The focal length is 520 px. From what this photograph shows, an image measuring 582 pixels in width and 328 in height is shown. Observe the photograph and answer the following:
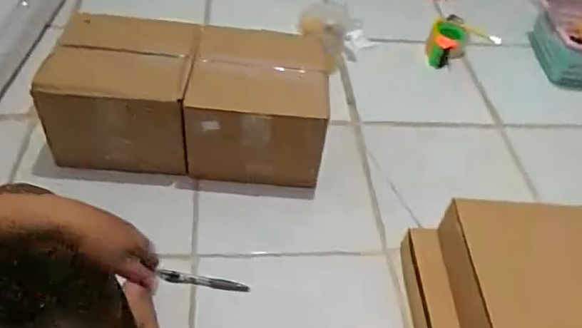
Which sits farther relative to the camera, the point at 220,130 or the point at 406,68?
the point at 406,68

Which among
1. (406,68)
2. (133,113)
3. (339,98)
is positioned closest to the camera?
(133,113)

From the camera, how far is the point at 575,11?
1325mm

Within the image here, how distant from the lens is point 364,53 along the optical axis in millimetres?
1299

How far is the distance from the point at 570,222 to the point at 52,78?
2.551 feet

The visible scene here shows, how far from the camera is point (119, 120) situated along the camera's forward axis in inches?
32.98

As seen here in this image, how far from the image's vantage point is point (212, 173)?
91.3 cm

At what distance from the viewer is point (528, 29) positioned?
141.3cm

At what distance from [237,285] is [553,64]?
95.3 cm

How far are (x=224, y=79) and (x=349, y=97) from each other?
320 millimetres

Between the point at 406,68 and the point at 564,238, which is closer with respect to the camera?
the point at 564,238

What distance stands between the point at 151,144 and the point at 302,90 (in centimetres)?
26.8

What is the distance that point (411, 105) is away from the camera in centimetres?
127.7

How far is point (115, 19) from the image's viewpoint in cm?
95.1

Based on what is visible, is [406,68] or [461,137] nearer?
[461,137]

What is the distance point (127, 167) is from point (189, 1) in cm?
81.2

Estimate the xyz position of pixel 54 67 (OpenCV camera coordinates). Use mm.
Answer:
(-370, -151, 813)

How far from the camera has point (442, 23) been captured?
4.423ft

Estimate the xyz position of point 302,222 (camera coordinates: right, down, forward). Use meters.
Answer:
(0.020, 0.098, 0.875)

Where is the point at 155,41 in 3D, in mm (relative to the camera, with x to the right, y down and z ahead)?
(-237, -215, 913)

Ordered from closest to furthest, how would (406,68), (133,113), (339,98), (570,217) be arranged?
(570,217) < (133,113) < (339,98) < (406,68)

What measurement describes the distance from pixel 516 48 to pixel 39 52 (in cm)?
116.7

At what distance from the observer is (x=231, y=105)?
2.640 ft
